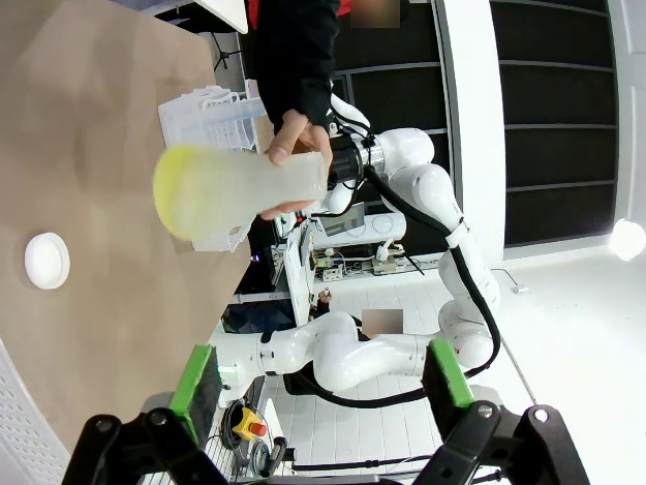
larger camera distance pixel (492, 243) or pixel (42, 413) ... Pixel (492, 243)
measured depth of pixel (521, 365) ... 10.7 ft
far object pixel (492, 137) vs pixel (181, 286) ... Pixel (492, 137)
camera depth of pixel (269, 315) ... 8.5 ft
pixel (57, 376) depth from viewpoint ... 0.9 ft
